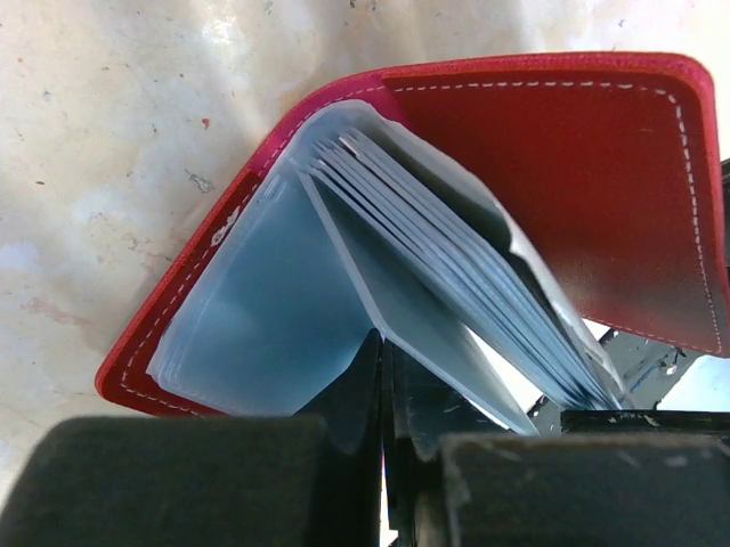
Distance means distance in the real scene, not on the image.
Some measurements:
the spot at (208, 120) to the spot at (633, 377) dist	29.6 cm
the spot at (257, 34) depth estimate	10.4 cm
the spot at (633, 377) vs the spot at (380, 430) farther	the spot at (633, 377)
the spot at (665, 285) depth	10.7 cm
